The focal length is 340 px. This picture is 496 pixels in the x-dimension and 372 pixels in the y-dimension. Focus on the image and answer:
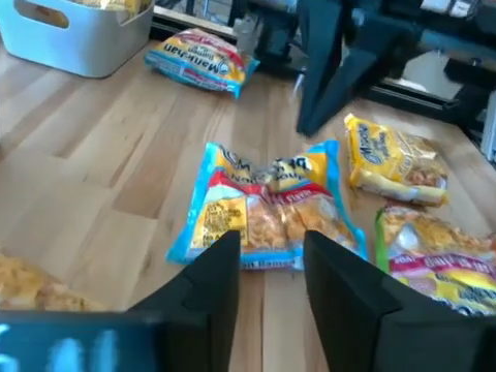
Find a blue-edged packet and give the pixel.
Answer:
(265, 201)

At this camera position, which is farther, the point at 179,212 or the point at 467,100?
the point at 467,100

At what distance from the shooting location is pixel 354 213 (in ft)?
1.10

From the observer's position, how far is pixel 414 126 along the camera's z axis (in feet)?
1.82

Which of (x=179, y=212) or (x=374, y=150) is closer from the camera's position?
(x=179, y=212)

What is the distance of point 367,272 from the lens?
76 millimetres

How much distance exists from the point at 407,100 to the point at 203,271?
0.62m

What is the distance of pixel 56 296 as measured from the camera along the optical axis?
0.532 feet

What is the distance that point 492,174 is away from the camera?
494mm

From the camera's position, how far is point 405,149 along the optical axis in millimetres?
398

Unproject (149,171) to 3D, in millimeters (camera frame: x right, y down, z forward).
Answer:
(-89, -13, 304)

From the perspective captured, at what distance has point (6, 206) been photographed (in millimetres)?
236

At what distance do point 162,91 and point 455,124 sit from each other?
519 millimetres

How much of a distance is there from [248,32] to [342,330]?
57.4cm

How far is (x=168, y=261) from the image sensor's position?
0.778 feet

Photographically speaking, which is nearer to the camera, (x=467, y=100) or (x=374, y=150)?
(x=374, y=150)

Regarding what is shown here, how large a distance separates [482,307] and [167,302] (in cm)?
26.9

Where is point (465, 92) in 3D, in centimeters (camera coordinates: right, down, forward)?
(38.1, -16.4, 58.4)
